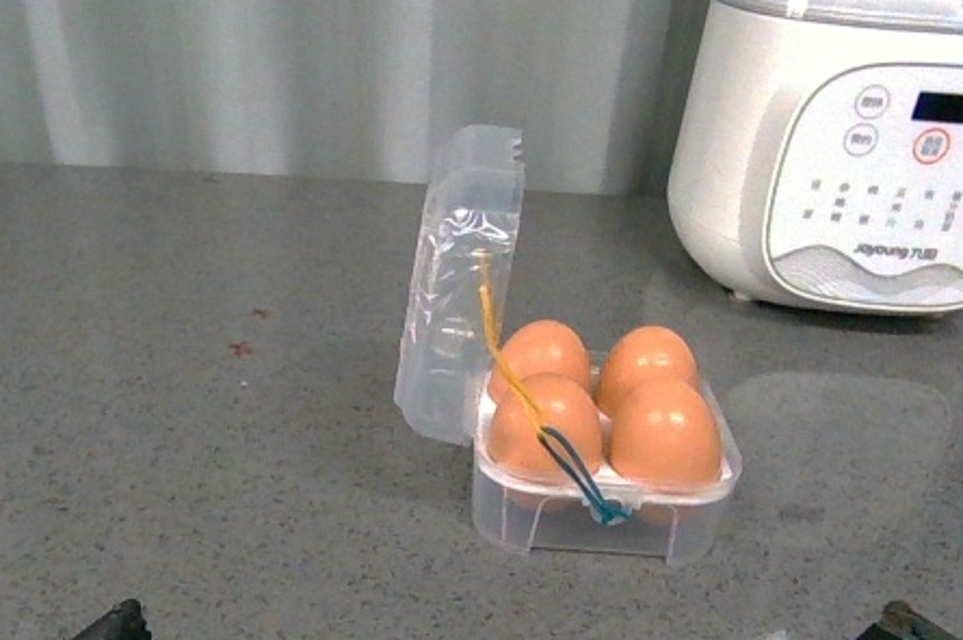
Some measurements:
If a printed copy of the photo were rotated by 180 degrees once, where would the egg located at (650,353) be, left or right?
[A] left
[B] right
A

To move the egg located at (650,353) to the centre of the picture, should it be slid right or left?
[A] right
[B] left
B

